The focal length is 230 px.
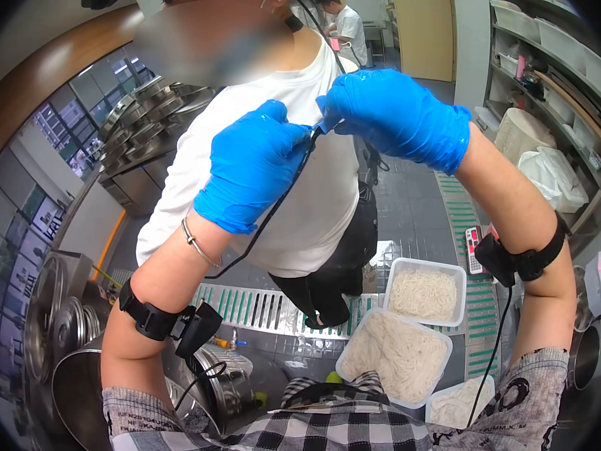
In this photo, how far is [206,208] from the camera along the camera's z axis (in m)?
0.179

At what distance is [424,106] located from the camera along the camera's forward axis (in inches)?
5.32

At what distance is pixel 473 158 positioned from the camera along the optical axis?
134 mm

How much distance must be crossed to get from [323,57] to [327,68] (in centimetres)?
2.2

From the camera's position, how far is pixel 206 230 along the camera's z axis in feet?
0.591

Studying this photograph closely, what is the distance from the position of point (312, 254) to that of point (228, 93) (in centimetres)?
34.0

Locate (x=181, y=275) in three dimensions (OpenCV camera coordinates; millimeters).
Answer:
(-103, 43, 178)

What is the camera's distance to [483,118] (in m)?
1.378

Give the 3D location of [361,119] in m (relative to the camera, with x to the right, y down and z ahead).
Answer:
(0.045, -0.078, 0.154)

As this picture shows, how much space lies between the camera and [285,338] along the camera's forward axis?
4.345 feet

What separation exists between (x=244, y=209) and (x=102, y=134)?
1996 millimetres

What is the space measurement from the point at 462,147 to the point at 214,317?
27.7 centimetres

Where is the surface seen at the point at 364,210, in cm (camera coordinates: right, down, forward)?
(14.7, -3.4, 52.1)

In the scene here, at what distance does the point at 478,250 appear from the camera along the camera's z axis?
0.207 metres

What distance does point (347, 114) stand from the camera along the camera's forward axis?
6.23 inches

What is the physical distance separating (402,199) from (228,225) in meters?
1.804

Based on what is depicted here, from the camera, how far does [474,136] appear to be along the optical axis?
0.132 meters
